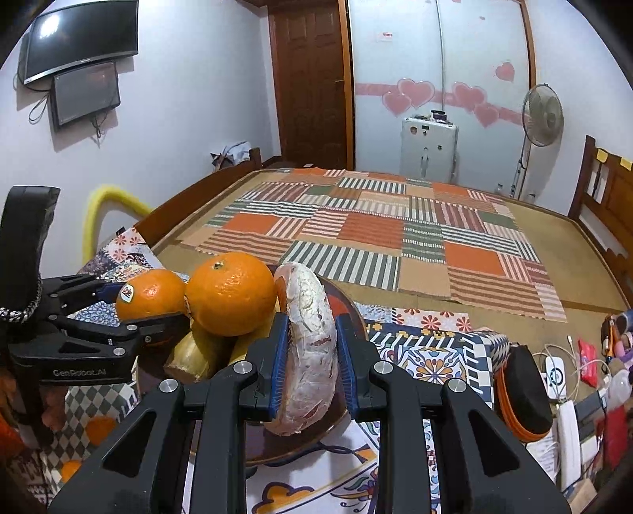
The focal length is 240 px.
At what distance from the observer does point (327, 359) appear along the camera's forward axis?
4.02 inches

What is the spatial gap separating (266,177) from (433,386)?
122.5cm

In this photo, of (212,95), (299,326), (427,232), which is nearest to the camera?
(299,326)

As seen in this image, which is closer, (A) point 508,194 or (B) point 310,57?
(A) point 508,194

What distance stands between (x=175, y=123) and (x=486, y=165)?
233.6 cm

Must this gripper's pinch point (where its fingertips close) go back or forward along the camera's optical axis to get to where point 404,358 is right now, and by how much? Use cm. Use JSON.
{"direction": "forward", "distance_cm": 5.5}

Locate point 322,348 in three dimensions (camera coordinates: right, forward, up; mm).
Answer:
(6, 104, -38)

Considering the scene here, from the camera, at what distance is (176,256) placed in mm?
676

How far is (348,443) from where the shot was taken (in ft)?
0.436

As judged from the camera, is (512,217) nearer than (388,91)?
Yes

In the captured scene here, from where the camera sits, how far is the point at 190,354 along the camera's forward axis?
151mm

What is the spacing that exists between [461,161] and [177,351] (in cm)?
209.4

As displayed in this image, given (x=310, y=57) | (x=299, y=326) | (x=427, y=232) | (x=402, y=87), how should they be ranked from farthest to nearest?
(x=310, y=57) → (x=402, y=87) → (x=427, y=232) → (x=299, y=326)

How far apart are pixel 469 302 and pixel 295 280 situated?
48.9 cm

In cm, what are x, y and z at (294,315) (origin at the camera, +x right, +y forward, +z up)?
(-0.7, 11.7, -2.6)

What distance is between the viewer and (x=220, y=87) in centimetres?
157.2

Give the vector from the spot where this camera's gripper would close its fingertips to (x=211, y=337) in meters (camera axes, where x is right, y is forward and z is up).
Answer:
(-0.074, 0.036, -0.019)

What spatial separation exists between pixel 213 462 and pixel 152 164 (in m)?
1.652

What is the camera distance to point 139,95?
924 millimetres

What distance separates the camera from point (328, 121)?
7.482ft

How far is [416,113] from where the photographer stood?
148.3cm

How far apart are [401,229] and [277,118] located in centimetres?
240.4

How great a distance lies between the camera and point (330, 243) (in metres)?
0.664

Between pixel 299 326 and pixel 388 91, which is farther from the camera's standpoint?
pixel 388 91

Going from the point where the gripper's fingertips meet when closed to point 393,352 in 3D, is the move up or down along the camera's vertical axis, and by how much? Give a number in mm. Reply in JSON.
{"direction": "down", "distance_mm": 40}

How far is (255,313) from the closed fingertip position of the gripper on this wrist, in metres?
0.041

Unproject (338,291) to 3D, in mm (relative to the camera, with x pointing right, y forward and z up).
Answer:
(26, 219, -27)
